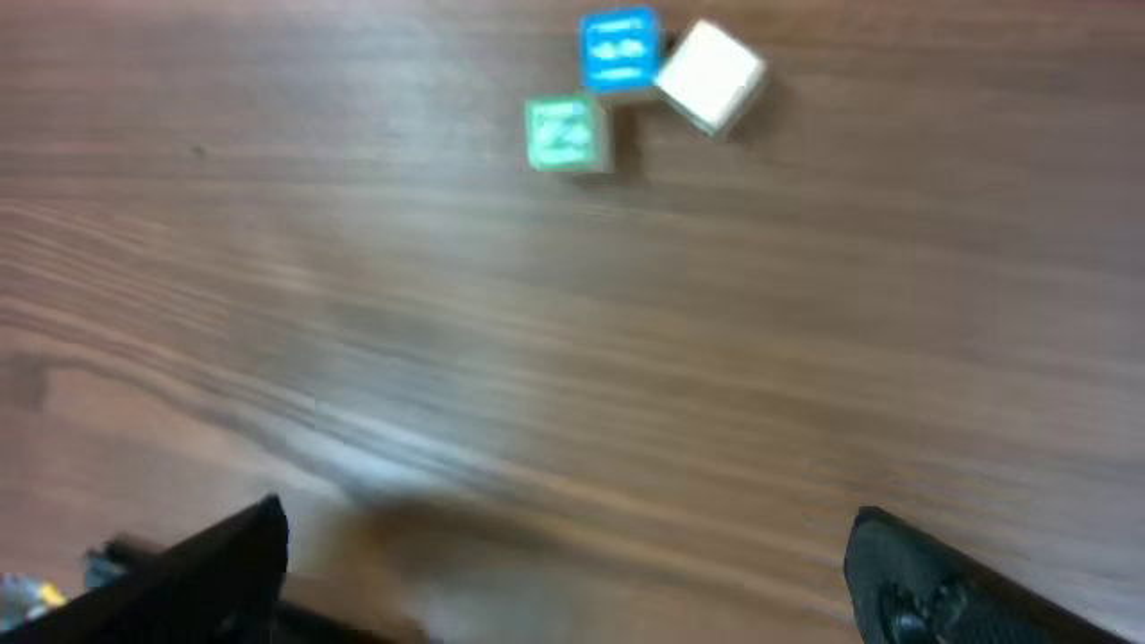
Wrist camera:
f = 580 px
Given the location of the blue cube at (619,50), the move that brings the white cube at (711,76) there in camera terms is 3.6 centimeters left, 1.4 centimeters up and 0.9 centimeters forward.
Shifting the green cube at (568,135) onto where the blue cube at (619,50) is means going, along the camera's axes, 2.1 centimeters right, 3.1 centimeters up and 1.2 centimeters back.
